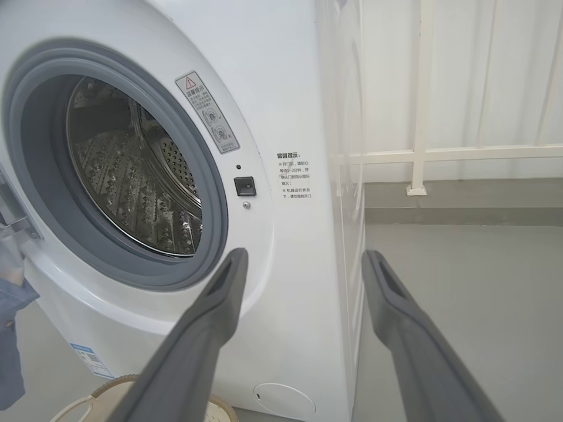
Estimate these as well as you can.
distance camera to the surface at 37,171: 0.441 m.
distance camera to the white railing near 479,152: 1.047 m.
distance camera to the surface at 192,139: 0.319 m.
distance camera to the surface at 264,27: 0.236 m.
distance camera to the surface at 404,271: 0.863 m.
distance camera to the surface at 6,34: 0.334 m.
